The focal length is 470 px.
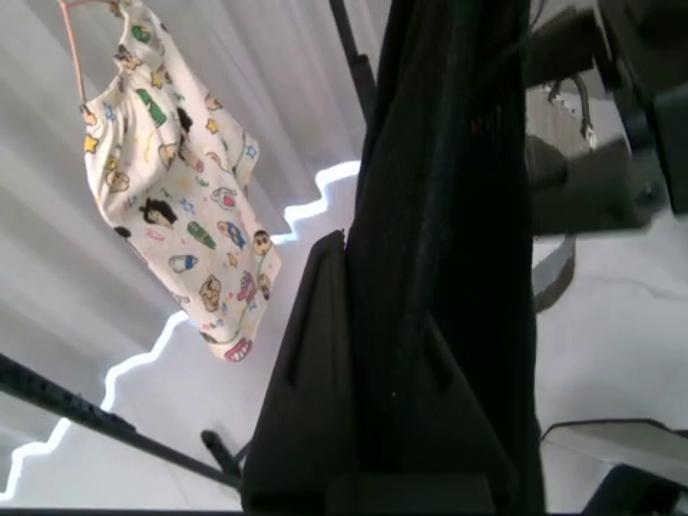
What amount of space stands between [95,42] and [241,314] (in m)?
0.804

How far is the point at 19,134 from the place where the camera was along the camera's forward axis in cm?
99.2

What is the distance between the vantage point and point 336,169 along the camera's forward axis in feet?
5.630

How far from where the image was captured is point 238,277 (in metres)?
0.658

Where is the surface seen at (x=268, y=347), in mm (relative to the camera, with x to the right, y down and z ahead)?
(-221, 263, 1337)

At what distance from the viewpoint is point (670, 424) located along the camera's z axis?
3.179 feet

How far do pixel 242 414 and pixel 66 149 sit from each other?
814 mm

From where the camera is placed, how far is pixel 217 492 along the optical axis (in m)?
1.116

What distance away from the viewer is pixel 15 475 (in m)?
1.273

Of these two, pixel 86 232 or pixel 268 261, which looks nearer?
pixel 268 261

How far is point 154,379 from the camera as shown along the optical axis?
136.0 centimetres

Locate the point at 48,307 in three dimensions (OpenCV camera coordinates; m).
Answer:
(-0.847, 0.143, 1.257)

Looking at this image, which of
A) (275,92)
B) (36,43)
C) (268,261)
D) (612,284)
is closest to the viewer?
(268,261)

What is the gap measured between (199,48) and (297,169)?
560mm

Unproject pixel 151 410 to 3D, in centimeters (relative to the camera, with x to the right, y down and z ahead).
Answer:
(-56.2, 44.6, 130.3)

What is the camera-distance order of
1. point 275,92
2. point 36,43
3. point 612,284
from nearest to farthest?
1. point 36,43
2. point 612,284
3. point 275,92

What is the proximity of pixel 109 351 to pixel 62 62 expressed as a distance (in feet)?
2.945

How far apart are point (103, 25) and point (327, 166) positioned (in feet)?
2.955

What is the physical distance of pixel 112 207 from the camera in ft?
1.578

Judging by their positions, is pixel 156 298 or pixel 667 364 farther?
pixel 156 298

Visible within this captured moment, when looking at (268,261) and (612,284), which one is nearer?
(268,261)

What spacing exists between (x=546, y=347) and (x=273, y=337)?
0.724 metres

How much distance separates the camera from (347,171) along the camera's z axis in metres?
1.675
